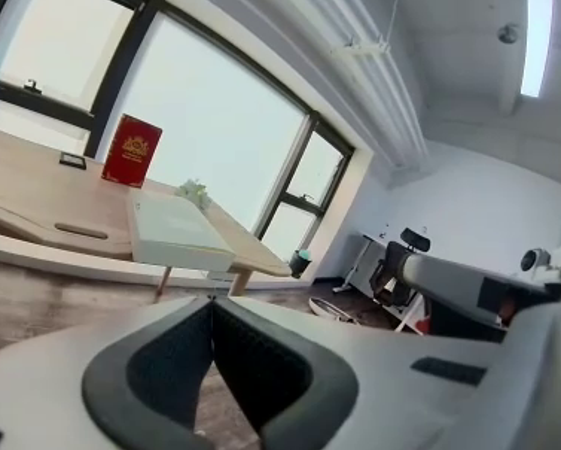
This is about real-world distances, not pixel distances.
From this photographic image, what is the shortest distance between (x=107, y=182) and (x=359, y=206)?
2.789 metres

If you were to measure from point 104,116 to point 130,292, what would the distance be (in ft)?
3.529

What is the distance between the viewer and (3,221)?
0.688 ft

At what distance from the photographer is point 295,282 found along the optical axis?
2.724m

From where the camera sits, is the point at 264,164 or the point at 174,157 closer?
the point at 174,157

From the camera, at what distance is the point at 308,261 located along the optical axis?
2723mm

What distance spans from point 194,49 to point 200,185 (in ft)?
3.304

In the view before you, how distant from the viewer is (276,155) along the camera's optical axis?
6.656 ft

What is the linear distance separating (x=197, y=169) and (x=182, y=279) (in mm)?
830

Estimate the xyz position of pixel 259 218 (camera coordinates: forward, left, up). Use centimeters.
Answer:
(220.0, 19.8, 6.3)

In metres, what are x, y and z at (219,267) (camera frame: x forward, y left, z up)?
(0.535, 0.144, -0.106)

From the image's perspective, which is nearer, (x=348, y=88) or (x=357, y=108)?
(x=348, y=88)

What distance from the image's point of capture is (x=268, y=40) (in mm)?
1149

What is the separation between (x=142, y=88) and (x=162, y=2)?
55.6 centimetres

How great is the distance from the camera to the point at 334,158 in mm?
2604

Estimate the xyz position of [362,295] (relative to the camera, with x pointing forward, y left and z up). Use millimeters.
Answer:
(3379, -1212, -1033)

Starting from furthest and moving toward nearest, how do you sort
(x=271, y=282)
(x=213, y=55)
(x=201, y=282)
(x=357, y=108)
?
(x=271, y=282) > (x=357, y=108) > (x=201, y=282) > (x=213, y=55)

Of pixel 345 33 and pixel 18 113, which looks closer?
pixel 18 113

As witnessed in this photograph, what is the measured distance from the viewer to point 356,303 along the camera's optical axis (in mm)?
3051

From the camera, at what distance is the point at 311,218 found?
2802mm

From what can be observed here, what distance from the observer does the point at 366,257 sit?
3.380 metres

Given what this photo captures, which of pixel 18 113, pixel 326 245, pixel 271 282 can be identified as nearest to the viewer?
pixel 18 113

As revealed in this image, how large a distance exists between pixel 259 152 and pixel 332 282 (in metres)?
2.291
